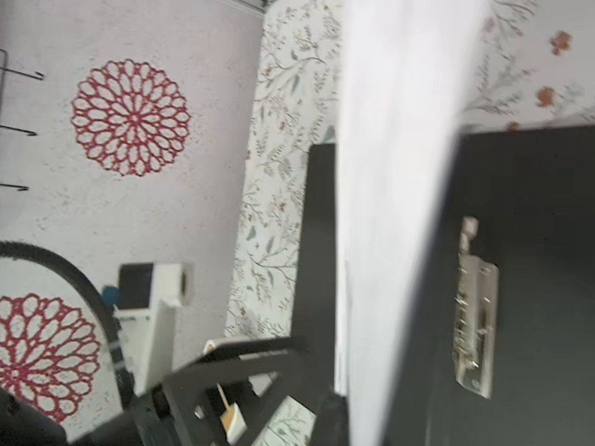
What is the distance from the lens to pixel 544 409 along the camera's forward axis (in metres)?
0.297

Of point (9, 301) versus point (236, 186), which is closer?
point (9, 301)

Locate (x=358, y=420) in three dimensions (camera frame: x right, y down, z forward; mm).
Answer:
(13, 36, 85)

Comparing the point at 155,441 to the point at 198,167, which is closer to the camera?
the point at 155,441

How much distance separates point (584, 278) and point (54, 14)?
70.2 centimetres

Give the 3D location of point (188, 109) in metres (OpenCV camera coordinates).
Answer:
(-0.180, -0.183, 0.727)

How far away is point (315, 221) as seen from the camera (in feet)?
1.773

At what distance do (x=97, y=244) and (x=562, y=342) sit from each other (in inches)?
25.07

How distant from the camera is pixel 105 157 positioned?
0.675 m

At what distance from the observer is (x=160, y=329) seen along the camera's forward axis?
324mm

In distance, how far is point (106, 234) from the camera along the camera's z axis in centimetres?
69.6

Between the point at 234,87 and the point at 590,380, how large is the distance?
2.196 ft

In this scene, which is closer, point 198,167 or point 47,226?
point 47,226

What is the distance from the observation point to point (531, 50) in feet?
1.012

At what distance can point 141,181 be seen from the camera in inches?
27.85

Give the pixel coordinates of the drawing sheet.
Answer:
[403,75]

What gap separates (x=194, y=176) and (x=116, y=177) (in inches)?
4.77

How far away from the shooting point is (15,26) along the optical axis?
0.589m
